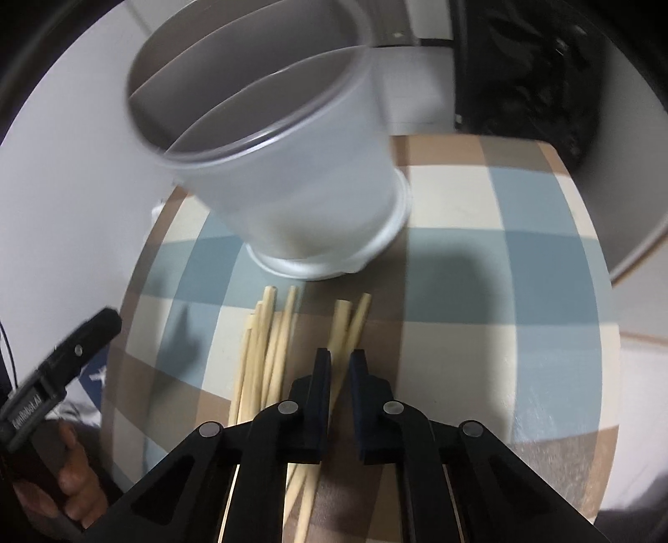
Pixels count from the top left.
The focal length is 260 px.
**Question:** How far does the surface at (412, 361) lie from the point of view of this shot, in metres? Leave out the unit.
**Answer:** 0.130

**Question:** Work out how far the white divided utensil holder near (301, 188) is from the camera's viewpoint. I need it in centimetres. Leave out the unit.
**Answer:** 10.3

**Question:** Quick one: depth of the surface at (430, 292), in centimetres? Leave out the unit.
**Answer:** 14.3

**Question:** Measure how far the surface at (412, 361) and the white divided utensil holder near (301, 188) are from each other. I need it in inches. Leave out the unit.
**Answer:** 4.0

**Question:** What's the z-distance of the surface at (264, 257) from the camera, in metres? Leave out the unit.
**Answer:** 0.165

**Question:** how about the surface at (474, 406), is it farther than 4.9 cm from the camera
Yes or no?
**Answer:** Yes

